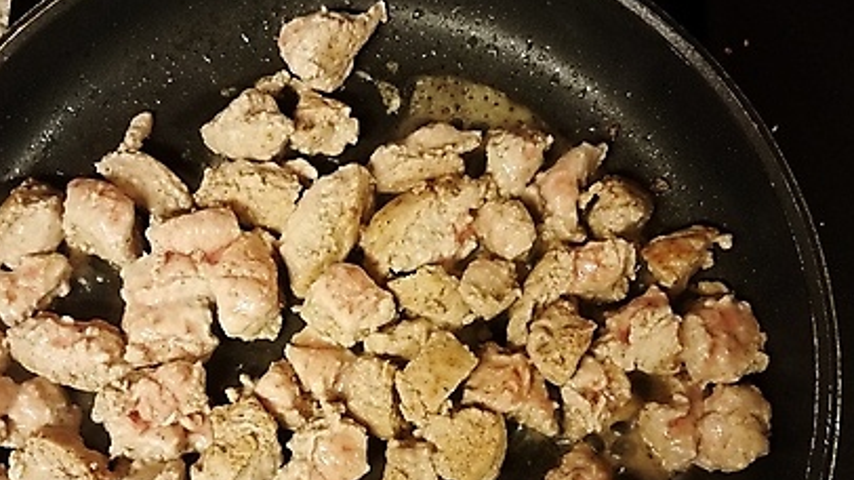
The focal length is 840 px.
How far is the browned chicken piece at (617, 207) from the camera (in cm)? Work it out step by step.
Edges: (581, 207), (654, 207)
True span: about 2.6 cm
Apparent span = 654 - 581 = 73 px
Depth = focal length * true span / apparent span = 840 * 2.6 / 73 = 29.9 cm
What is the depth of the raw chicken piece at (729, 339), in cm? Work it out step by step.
Edges: (724, 293), (724, 384)
True span: about 3.1 cm
Apparent span = 384 - 293 = 91 px
Depth = focal length * true span / apparent span = 840 * 3.1 / 91 = 28.6 cm
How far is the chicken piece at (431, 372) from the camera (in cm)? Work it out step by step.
Edges: (465, 345), (403, 415)
True span: about 3.3 cm
Apparent span = sqrt((465 - 403)^2 + (415 - 345)^2) = 94 px
Depth = focal length * true span / apparent span = 840 * 3.3 / 94 = 29.5 cm
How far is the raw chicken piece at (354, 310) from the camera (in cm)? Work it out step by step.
Edges: (324, 269), (388, 324)
True span: about 3.0 cm
Apparent span = sqrt((388 - 324)^2 + (324 - 269)^2) = 84 px
Depth = focal length * true span / apparent span = 840 * 3.0 / 84 = 30.0 cm
